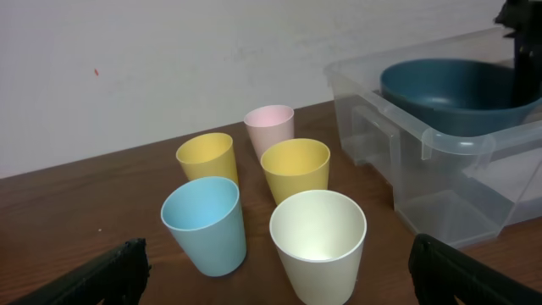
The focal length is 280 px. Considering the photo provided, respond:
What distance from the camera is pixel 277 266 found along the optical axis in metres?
0.289

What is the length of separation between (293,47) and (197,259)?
17.94 inches

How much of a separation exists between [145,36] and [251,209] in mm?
386

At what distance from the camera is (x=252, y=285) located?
0.905 feet

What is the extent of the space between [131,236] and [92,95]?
0.333m

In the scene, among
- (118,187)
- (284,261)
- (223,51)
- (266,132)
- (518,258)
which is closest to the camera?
(284,261)

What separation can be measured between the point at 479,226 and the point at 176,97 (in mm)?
540

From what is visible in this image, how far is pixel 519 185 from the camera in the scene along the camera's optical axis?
0.821 feet

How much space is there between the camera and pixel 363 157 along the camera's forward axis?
389mm

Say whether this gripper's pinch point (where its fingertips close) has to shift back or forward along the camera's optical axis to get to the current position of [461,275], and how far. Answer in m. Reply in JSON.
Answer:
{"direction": "back", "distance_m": 0.026}

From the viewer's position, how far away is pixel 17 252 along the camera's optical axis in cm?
37.4

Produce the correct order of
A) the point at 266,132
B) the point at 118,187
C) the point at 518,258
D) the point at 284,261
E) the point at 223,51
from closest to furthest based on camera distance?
the point at 284,261 < the point at 518,258 < the point at 266,132 < the point at 118,187 < the point at 223,51

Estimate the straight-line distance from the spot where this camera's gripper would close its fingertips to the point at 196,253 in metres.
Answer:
0.191

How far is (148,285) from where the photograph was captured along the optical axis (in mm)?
295

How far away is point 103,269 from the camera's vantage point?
0.238 ft

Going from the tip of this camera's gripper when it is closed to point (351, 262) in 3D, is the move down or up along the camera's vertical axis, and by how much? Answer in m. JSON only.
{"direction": "down", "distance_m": 0.048}

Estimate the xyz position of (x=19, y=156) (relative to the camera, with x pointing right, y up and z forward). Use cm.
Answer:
(-52.7, -0.6, 56.8)

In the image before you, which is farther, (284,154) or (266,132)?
(266,132)

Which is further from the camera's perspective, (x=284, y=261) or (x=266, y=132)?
(x=266, y=132)

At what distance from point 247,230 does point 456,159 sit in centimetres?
23.5

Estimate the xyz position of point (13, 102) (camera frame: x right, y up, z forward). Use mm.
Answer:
(-494, 97, 520)

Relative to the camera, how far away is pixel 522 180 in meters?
0.246

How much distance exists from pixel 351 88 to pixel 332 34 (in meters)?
0.298

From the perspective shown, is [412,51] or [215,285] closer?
[215,285]

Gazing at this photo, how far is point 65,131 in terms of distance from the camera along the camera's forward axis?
1.843 feet

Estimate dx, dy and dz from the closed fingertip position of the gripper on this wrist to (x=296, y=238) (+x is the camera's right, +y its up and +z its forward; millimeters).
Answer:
(25, -50, 175)

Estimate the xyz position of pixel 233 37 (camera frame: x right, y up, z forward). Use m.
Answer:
(-0.077, 0.227, 0.538)
